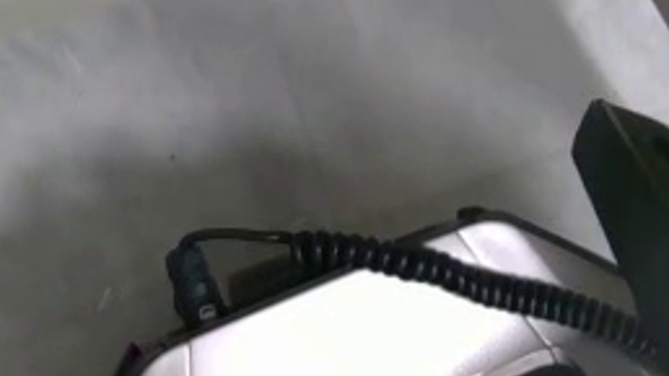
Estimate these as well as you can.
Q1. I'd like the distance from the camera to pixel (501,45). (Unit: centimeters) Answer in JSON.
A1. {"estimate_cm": 80.8}

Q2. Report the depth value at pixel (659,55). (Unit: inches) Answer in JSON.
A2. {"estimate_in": 33.6}

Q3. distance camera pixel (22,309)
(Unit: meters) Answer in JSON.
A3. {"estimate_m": 0.665}

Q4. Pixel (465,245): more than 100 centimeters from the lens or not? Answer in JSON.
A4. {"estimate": false}

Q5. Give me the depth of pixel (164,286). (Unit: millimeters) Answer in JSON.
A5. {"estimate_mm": 701}

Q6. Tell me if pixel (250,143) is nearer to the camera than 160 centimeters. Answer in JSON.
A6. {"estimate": true}

